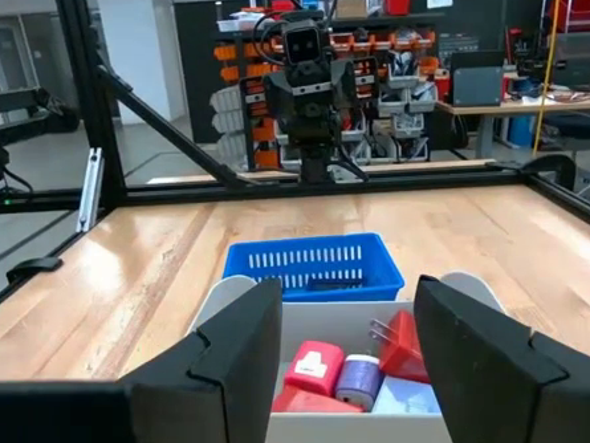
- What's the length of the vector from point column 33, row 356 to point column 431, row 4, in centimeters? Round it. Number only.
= 441
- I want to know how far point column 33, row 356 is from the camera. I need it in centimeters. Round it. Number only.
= 38
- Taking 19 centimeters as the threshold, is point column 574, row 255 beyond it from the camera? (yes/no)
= yes
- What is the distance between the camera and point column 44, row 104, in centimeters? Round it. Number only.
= 86
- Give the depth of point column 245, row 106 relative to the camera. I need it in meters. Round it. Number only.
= 2.57
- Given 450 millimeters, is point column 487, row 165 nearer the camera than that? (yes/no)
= no
